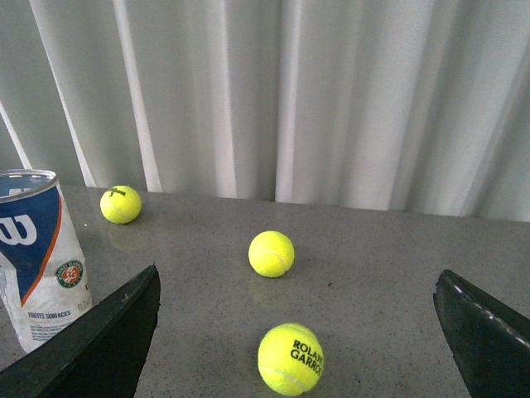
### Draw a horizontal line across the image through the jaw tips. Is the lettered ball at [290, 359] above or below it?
The lettered ball at [290, 359] appears below the jaw tips in the image.

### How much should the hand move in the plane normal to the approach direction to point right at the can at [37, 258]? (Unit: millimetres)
The gripper should go 203 mm to the left and 111 mm down.

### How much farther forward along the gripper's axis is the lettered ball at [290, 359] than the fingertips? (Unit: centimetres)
11.4 cm more.

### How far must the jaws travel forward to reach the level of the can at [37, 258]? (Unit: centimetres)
The can at [37, 258] is 14.1 cm ahead.

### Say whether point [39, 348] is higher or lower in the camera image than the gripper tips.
Point [39, 348] is lower in the camera image.

